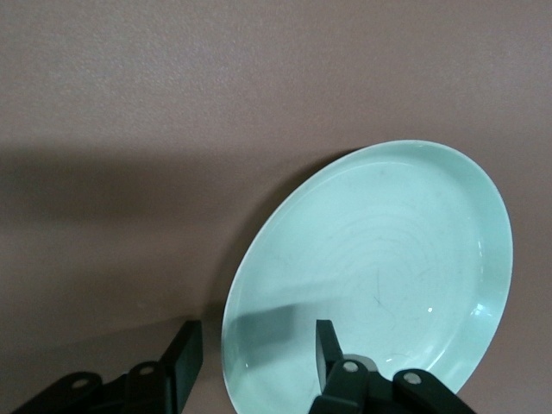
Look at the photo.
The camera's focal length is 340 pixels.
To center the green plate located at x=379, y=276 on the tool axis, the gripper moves 6.8cm right and 2.2cm up.
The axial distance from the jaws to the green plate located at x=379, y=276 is 2.9cm.
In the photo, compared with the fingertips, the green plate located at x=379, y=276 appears higher.
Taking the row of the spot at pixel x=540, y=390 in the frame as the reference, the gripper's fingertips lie above it.
